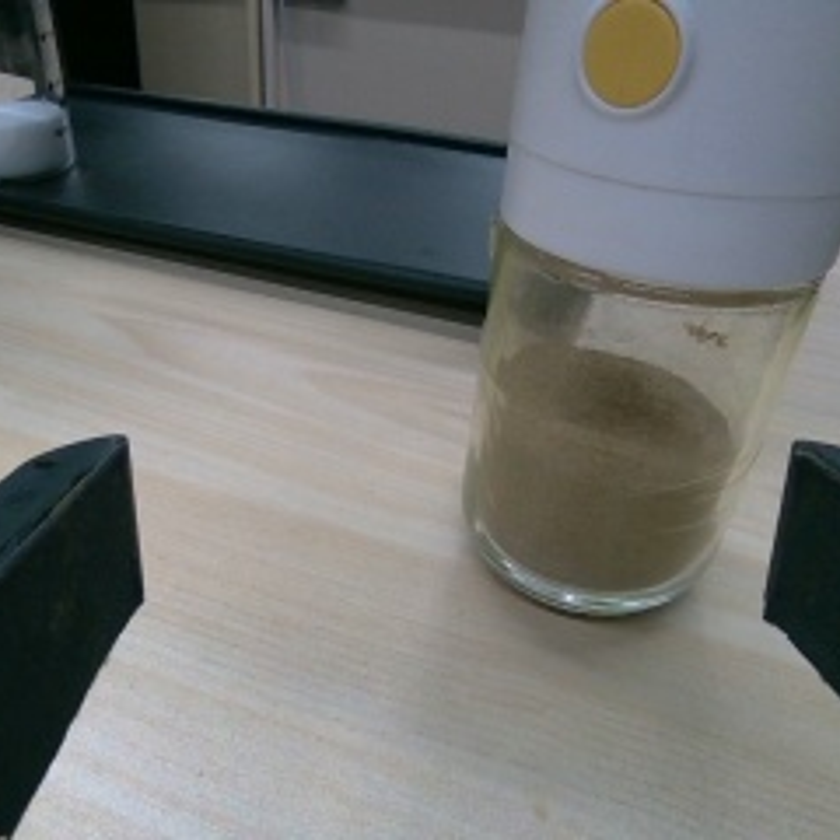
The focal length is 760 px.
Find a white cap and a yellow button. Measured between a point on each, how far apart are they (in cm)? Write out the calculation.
White cap: at (698, 131), depth ≈ 10.7 cm
Yellow button: at (631, 43), depth ≈ 10.5 cm
Offset across the image ≈ 1.5 cm
Depth offset = 10.7 - 10.5 = 0.2 cm
Straight-line distance = √(offset across the image² + depth offset²) = √(1.5² + 0.2²) = 1.5 cm
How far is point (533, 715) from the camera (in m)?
0.15
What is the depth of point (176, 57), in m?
1.79
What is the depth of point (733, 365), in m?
0.13
